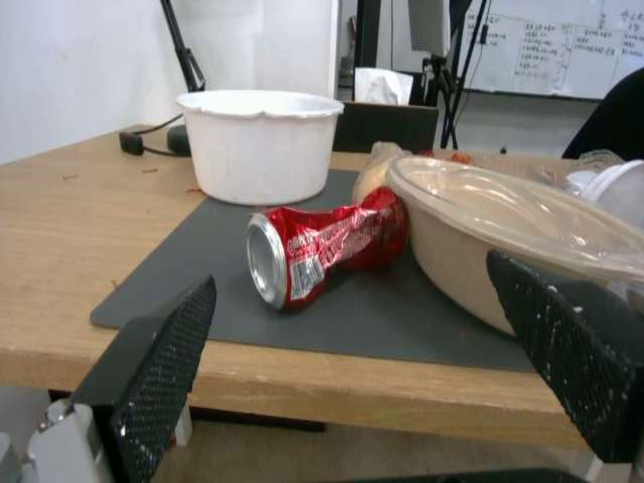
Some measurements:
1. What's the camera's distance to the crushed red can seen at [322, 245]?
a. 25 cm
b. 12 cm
a
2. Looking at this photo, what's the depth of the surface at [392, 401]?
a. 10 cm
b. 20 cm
b
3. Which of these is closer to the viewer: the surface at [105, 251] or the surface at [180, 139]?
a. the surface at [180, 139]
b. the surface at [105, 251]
b
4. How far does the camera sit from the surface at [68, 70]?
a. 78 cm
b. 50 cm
a
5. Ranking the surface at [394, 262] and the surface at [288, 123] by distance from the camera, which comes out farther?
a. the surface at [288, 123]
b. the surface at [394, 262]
a
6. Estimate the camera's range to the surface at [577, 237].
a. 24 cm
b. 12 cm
a
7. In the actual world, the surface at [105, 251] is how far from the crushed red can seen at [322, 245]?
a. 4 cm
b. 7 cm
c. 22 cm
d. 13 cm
c
